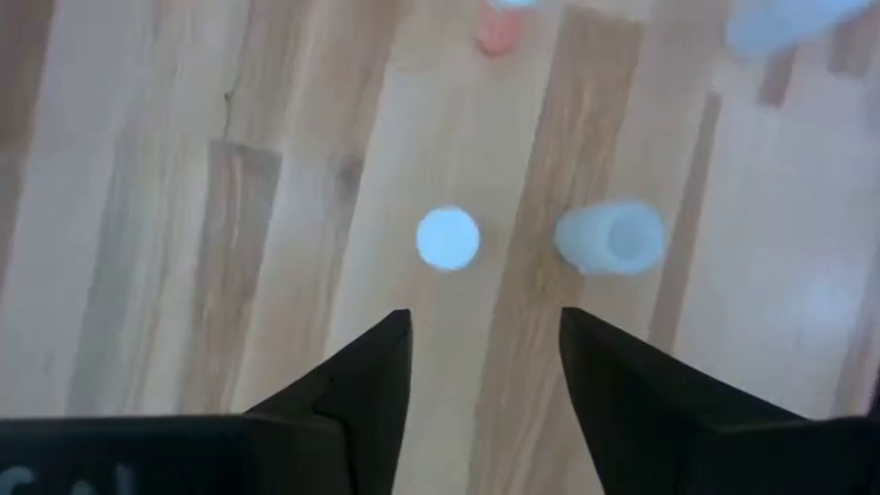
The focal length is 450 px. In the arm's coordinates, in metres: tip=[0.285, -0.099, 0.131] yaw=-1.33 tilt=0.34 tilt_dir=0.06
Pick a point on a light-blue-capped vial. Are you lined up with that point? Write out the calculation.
Light-blue-capped vial: pixel (447, 237)
Where the gripper would land: (447, 282)
Error right in the picture ~ -0.004 m
Error up in the picture ~ 0.024 m
Picture right, in the arm's axes = (cos(yaw), sin(yaw)) = (cos(-1.33), sin(-1.33)) = (0.238, -0.971)
Picture up, in the arm's axes = (-sin(yaw), cos(yaw)) = (0.971, 0.238)
Move = error right * picture right + error up * picture up = -0.004 * (0.238, -0.971) + 0.024 * (0.971, 0.238) = (0.022, 0.010) m
New position = tip + move = (0.285, -0.099) + (0.022, 0.010) = (0.307, -0.089) m
Length of the move = sqrt(0.022**2 + 0.010**2) = 0.024 m
Lined up (within 0.02 m)? 0.024 >= 0.02, so no
